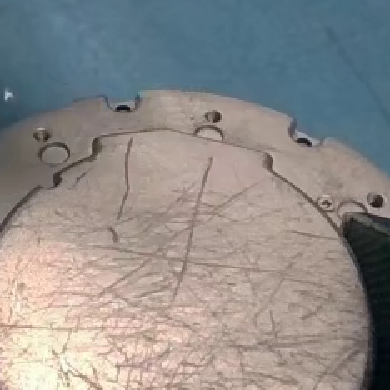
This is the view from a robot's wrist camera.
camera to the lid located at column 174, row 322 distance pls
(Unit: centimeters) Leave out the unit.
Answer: 8.9
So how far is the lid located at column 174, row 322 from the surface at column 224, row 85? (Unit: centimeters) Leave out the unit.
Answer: 11.8
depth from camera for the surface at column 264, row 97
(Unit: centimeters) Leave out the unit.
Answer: 19.6
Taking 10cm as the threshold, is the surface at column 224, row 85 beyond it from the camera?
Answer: yes
